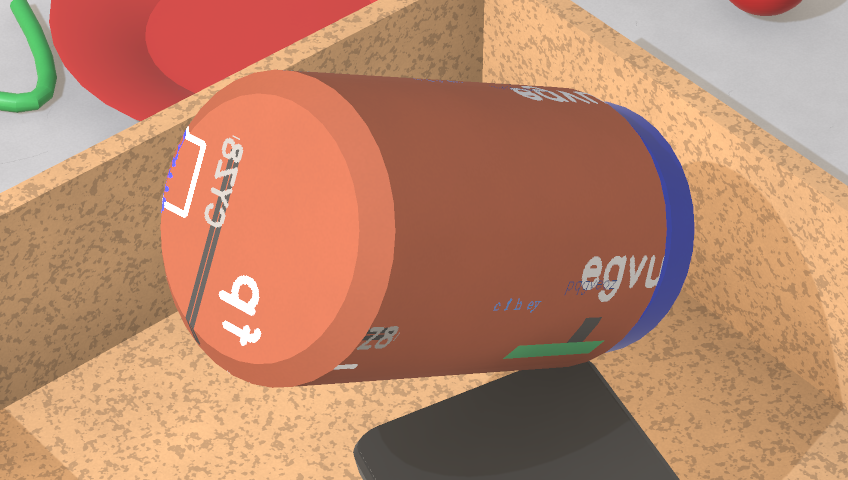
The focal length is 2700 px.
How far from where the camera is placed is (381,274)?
635mm

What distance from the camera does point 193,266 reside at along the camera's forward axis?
2.189ft

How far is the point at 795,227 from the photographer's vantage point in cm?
78.2

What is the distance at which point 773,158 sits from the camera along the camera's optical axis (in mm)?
777

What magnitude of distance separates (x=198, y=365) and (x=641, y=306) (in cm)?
15.8

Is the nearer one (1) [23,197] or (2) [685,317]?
(1) [23,197]

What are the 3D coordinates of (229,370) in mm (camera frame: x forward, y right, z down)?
(666, -48, 32)

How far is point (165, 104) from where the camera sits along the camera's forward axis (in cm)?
89.4

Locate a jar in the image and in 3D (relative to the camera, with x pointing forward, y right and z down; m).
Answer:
(418,228), at (0.640, -0.001, -0.003)

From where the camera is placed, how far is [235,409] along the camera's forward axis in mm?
802

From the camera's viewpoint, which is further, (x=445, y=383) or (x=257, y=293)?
(x=445, y=383)

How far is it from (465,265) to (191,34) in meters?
0.303

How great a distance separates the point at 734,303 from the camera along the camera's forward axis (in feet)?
2.699

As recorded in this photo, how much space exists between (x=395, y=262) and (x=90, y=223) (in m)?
0.175

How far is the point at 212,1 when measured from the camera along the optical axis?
3.114 ft

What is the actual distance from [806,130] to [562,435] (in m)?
0.223

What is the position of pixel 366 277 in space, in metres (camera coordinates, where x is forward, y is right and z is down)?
(0.635, -0.014, 0.009)

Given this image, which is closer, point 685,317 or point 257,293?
point 257,293
